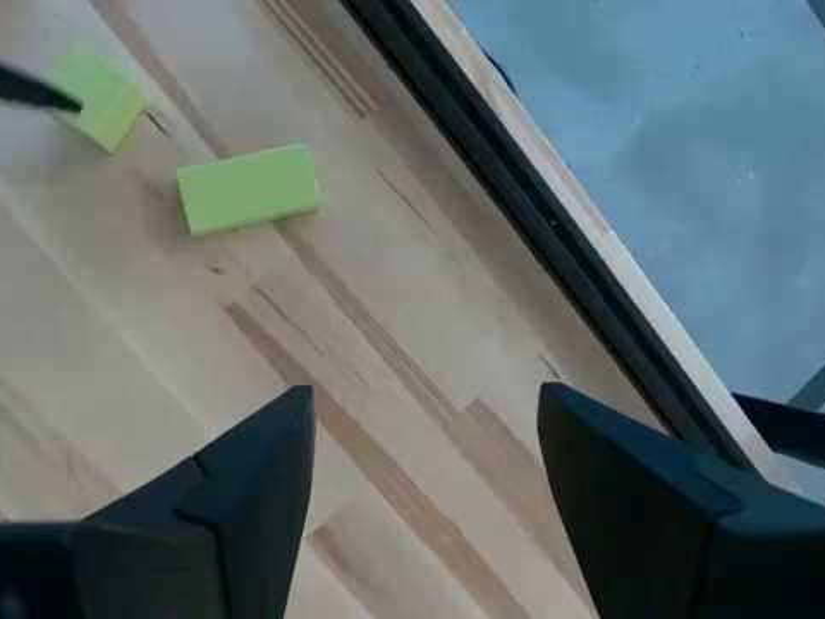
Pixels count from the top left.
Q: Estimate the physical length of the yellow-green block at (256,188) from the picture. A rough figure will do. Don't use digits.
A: two inches
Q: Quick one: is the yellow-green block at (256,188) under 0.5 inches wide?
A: no
